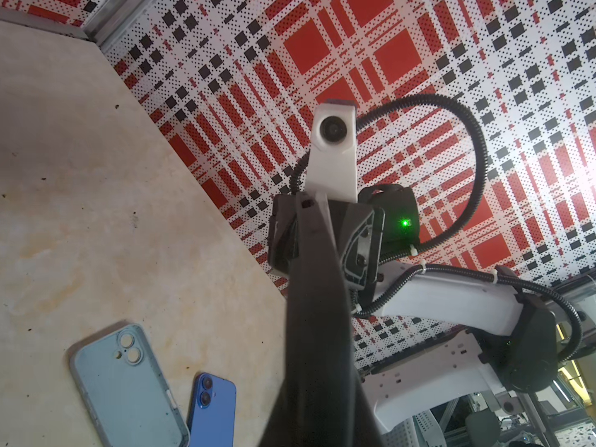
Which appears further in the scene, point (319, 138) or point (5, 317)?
point (5, 317)

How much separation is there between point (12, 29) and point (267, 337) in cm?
59.1

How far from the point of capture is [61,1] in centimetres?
49.2

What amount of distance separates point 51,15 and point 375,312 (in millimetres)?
690

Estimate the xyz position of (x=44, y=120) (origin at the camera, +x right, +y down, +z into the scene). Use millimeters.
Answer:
(-330, -127, 391)

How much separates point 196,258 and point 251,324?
0.156 meters

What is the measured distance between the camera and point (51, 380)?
0.279 meters

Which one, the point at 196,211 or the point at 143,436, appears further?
the point at 196,211

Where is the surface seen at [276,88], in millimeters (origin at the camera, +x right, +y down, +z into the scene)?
(-43, -265, 584)

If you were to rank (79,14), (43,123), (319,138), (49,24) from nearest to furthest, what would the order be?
(319,138), (43,123), (49,24), (79,14)

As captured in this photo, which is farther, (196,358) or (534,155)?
(534,155)

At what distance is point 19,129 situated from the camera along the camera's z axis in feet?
1.179

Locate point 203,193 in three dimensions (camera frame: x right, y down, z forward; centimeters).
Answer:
(-19.7, -6.1, 61.2)

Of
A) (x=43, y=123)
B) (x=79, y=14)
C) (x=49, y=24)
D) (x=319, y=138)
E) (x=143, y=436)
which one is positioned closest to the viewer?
(x=319, y=138)

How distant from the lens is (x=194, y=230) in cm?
53.3

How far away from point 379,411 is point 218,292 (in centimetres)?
31.4

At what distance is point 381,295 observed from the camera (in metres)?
0.331

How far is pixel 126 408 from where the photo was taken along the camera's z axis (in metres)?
0.313

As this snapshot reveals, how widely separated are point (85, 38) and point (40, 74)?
191mm

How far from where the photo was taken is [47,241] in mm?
329

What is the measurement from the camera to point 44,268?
31.4cm

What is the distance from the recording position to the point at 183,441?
34.4 centimetres

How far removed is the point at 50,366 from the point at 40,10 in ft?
1.729
